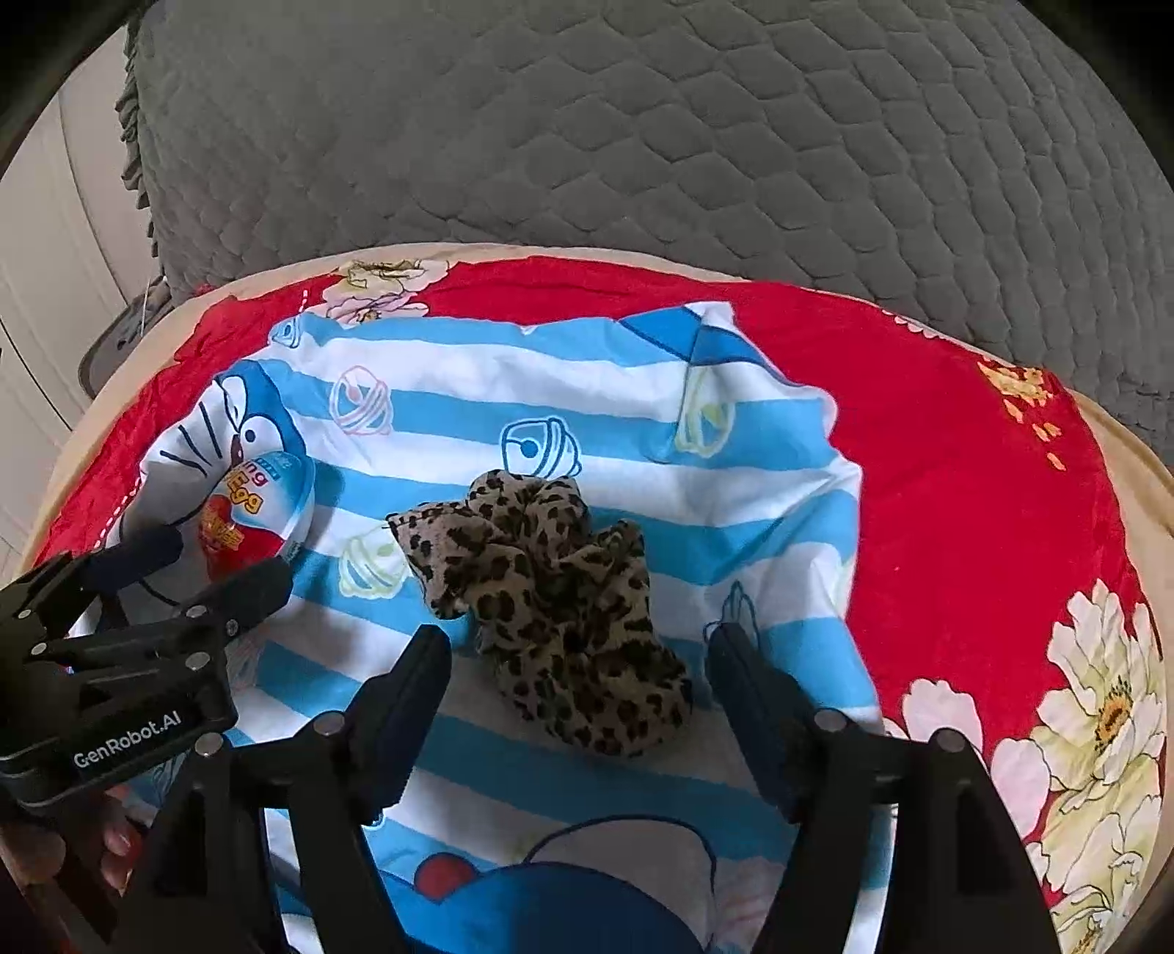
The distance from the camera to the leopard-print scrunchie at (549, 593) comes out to 12 centimeters.
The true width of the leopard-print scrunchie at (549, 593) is 6 centimeters.
